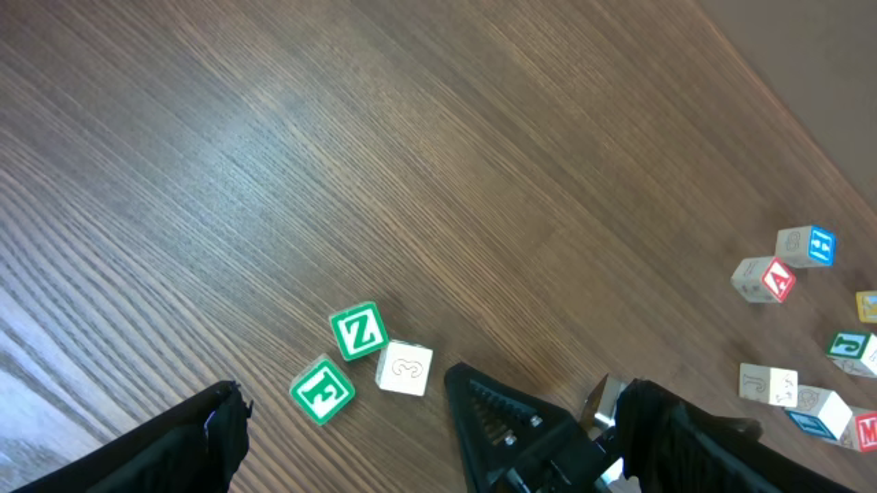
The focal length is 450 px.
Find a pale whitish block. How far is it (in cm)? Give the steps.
Location: (769, 384)
Opposite edges: (765, 403), (771, 367)
Apparent span = sqrt((771 - 765)^2 + (403 - 367)^2) = 36 px
Actual span ≈ 3.1 cm
Depth = focal length * actual span / apparent span = 450 * 3.1 / 36 = 38.8 cm
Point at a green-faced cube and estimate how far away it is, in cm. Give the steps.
Location: (358, 323)
Opposite edges: (351, 309), (368, 354)
Apparent span = sqrt((368 - 351)^2 + (354 - 309)^2) = 48 px
Actual span ≈ 3.0 cm
Depth = focal length * actual span / apparent span = 450 * 3.0 / 48 = 28.1 cm
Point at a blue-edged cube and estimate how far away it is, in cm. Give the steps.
Location: (805, 244)
Opposite edges: (805, 226), (805, 267)
Apparent span = 267 - 226 = 41 px
Actual span ≈ 3.7 cm
Depth = focal length * actual span / apparent span = 450 * 3.7 / 41 = 40.6 cm
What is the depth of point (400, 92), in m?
0.335
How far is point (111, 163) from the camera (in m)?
0.280
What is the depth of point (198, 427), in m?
0.077
